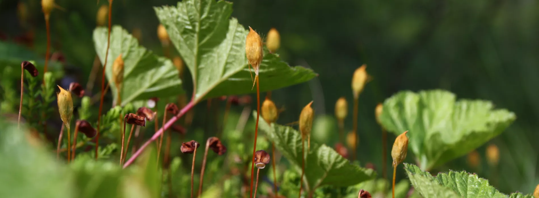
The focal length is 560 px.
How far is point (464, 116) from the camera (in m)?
0.12
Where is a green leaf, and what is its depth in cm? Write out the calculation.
Pixel: (443, 123)
Edge pixels: (380, 119), (512, 122)
Span in the image = sqrt((512 - 380)^2 + (122 - 119)^2) = 132 px
Real span: about 2.7 cm
Depth = focal length * real span / span in the image = 560 * 2.7 / 132 = 11.5 cm
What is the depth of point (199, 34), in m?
0.10
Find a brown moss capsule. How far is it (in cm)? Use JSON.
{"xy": [254, 49], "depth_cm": 7.7}
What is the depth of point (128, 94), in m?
0.10
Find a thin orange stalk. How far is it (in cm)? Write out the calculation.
Pixel: (355, 126)
Edge pixels: (354, 159), (356, 98)
Span in the image = sqrt((356 - 354)^2 + (159 - 98)^2) = 61 px
Real span: about 1.3 cm
Depth = focal length * real span / span in the image = 560 * 1.3 / 61 = 11.9 cm
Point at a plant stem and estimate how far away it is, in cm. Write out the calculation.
Pixel: (160, 132)
Edge pixels: (123, 166), (196, 101)
Span in the image = sqrt((196 - 123)^2 + (166 - 101)^2) = 98 px
Real span: about 1.7 cm
Depth = focal length * real span / span in the image = 560 * 1.7 / 98 = 9.7 cm
